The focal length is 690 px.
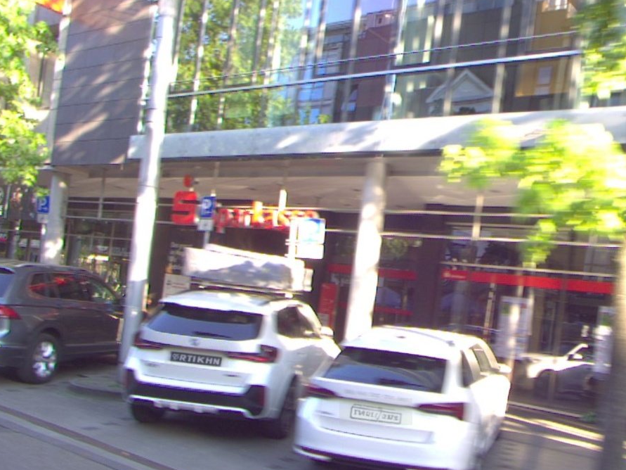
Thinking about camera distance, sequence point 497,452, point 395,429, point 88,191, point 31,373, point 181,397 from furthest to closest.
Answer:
point 88,191
point 31,373
point 497,452
point 181,397
point 395,429

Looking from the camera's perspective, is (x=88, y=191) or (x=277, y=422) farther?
(x=88, y=191)

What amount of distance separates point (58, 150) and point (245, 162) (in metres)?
6.90

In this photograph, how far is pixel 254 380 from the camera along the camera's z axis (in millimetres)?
7660

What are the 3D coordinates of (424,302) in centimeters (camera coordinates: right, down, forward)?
(238, 136, 1467)

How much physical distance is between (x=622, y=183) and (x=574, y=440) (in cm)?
614

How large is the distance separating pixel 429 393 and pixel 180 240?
15536 mm

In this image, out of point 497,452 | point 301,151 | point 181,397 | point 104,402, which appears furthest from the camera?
point 301,151

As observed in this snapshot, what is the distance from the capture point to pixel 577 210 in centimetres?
561

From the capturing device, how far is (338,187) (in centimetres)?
1491

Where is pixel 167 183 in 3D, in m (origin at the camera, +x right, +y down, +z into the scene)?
(-3.48, -1.15, 18.37)

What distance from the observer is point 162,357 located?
7891 mm

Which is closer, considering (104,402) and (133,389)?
(133,389)

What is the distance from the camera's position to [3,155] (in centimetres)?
1562

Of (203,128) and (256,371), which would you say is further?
(203,128)

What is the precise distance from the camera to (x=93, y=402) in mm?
9662

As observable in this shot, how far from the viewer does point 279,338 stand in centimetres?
816

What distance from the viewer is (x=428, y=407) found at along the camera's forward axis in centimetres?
598

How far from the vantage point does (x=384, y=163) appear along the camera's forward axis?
12.4m

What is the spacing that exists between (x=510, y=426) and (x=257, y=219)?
257 inches

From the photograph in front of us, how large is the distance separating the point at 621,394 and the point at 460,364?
1.88 metres

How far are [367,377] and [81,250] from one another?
21.0 m

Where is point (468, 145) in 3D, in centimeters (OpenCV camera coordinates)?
(107, -59, 478)
